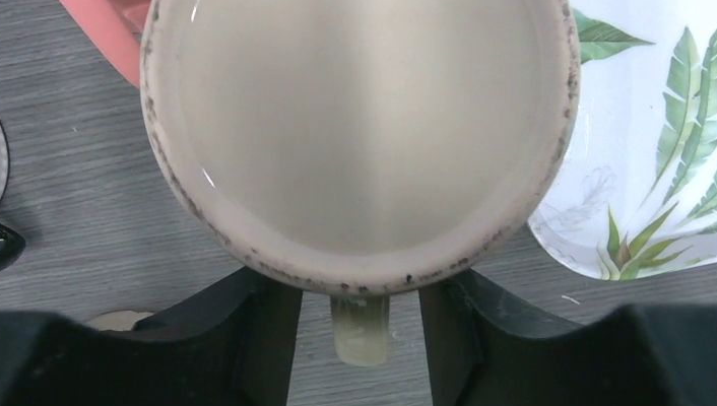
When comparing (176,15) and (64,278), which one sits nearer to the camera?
(176,15)

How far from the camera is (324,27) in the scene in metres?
0.073

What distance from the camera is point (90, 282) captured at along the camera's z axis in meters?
0.221

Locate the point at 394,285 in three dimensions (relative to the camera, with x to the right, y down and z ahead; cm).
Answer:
(0.6, 1.4, 7.6)

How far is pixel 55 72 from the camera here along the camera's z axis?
210mm

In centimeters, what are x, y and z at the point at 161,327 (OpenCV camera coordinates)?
(-3.3, 2.1, 7.5)

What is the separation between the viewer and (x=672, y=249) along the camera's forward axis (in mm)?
197

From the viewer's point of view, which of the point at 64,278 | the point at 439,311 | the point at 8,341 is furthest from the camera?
the point at 64,278

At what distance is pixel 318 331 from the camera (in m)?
0.219

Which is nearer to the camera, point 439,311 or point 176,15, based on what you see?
point 176,15

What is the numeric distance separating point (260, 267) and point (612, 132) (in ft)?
0.613

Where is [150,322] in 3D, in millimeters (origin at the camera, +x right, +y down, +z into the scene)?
(-38, 22, 81)

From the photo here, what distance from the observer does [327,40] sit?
0.242 feet

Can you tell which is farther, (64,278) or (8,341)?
(64,278)

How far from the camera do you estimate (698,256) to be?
0.192m

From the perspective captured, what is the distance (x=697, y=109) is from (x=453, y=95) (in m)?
0.187

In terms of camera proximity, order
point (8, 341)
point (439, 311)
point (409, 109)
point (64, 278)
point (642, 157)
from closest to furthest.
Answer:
point (8, 341) → point (409, 109) → point (439, 311) → point (642, 157) → point (64, 278)

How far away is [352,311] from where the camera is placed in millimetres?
100

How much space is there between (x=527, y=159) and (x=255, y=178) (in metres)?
0.047

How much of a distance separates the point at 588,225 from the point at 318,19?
180 millimetres

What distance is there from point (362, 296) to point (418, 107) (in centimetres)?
3.4

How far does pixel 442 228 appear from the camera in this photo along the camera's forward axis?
0.248 feet

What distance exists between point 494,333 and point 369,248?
0.97 inches
